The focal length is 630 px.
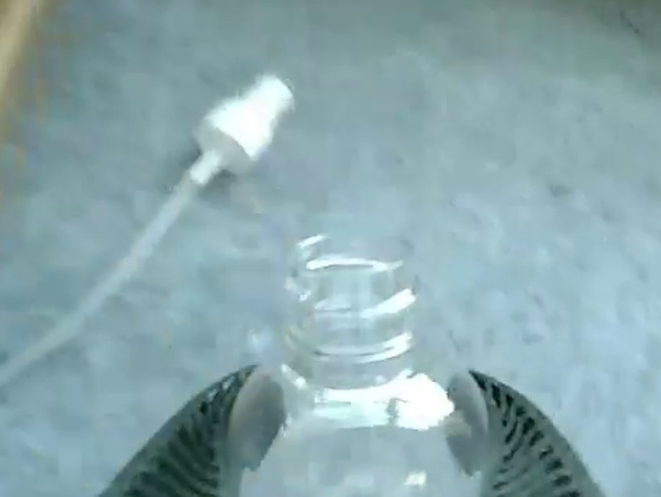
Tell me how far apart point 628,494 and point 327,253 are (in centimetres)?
14.3

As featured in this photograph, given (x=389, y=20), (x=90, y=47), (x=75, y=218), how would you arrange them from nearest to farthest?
(x=75, y=218) < (x=90, y=47) < (x=389, y=20)

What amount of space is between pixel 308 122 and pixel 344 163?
2.3cm

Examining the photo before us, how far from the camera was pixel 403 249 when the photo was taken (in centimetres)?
24.2

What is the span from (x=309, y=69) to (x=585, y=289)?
0.484ft

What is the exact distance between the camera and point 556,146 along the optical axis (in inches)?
11.11

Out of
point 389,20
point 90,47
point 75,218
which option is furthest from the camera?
point 389,20

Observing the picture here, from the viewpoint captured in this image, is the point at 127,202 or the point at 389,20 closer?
the point at 127,202

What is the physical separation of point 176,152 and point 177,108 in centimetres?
1.9

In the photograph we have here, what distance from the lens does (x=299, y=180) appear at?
24.4cm

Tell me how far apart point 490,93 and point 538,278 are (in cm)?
9.1

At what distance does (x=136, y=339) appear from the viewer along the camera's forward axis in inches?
8.21

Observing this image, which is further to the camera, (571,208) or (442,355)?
(571,208)

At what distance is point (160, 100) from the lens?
0.247 m

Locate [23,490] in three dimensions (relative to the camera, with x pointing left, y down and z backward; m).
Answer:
(0.086, 0.068, -0.186)

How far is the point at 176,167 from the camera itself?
0.236 m

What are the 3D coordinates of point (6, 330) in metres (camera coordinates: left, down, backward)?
(0.097, 0.025, -0.202)

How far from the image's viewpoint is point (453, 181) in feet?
0.856

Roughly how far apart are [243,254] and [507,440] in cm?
14.5

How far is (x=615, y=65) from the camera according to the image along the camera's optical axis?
1.028 feet

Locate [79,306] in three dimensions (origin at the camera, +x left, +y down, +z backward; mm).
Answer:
(79, 19, -209)

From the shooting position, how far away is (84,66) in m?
0.246

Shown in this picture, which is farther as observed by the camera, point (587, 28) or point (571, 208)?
point (587, 28)
